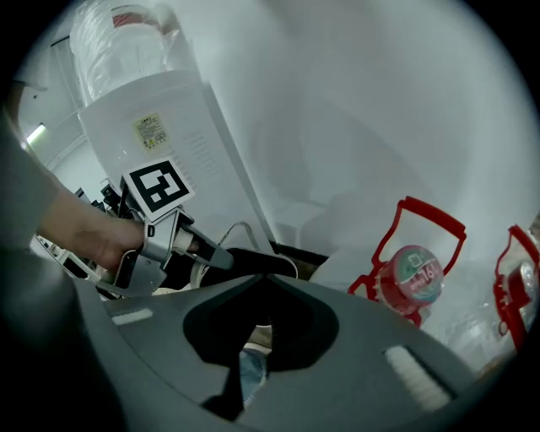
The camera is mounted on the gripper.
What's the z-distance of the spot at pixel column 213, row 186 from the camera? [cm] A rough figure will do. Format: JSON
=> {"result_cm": 31}
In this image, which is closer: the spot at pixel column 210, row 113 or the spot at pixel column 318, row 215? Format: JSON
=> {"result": "spot at pixel column 210, row 113"}
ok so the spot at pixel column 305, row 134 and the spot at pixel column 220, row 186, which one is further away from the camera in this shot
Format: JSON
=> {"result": "spot at pixel column 220, row 186"}
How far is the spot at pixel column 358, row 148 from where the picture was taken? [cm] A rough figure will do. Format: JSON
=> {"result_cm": 19}
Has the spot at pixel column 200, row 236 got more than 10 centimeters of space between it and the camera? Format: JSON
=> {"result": true}
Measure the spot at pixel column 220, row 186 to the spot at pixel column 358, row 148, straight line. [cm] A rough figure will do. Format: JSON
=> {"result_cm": 33}
